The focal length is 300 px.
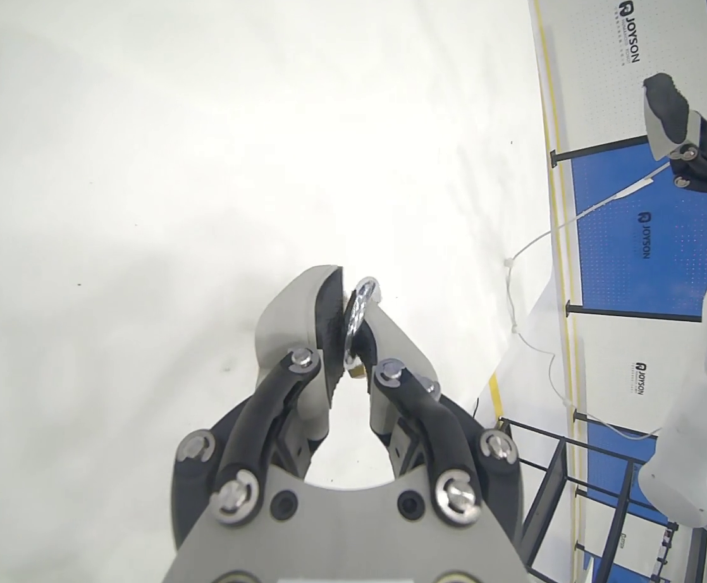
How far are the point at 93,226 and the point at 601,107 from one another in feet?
10.649

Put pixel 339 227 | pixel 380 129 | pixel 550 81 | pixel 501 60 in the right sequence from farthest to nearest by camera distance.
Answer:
pixel 550 81 > pixel 501 60 > pixel 380 129 > pixel 339 227

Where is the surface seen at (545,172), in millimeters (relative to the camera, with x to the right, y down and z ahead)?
(324, -200, 500)

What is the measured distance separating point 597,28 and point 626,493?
304.9cm

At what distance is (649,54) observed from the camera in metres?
1.849

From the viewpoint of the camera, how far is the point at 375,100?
217mm

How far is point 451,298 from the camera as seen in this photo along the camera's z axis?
0.313m

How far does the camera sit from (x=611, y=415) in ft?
11.124

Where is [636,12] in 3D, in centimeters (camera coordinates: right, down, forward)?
(192.1, -189.6, 179.0)

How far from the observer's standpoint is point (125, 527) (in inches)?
5.12

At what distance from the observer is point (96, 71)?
0.112 metres

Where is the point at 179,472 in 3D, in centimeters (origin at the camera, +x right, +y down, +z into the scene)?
(-4.0, 4.1, 6.6)

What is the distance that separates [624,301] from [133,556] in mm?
3768

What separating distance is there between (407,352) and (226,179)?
12.2 centimetres

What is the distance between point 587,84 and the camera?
220.0 cm

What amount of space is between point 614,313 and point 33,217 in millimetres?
3888

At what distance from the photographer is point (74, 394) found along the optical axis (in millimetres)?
116

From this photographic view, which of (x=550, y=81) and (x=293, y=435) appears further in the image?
(x=550, y=81)

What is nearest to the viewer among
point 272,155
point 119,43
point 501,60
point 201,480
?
point 201,480

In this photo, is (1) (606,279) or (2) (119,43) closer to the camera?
(2) (119,43)

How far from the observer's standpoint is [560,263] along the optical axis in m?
2.960

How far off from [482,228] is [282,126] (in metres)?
0.263
